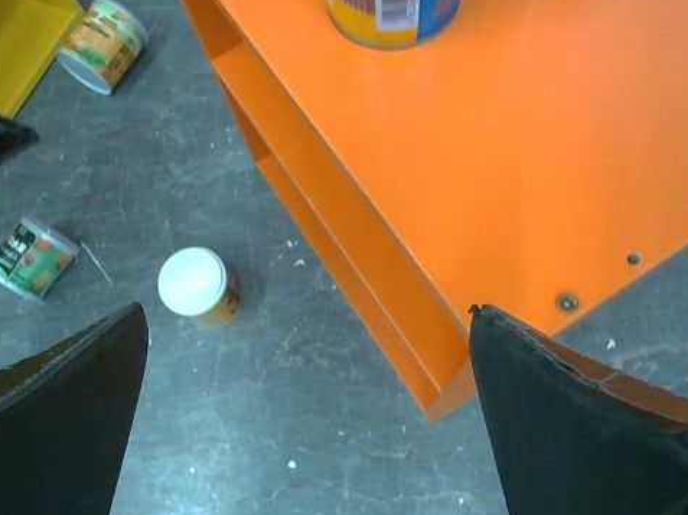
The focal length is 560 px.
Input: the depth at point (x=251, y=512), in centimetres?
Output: Around 51.9 centimetres
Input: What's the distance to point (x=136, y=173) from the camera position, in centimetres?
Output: Around 65.1 centimetres
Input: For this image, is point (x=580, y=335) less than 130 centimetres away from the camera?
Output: Yep
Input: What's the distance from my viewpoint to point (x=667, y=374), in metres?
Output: Around 0.536 metres
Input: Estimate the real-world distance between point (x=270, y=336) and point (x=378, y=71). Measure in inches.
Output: Around 14.5 inches
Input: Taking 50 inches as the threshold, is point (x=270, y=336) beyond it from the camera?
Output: Nope
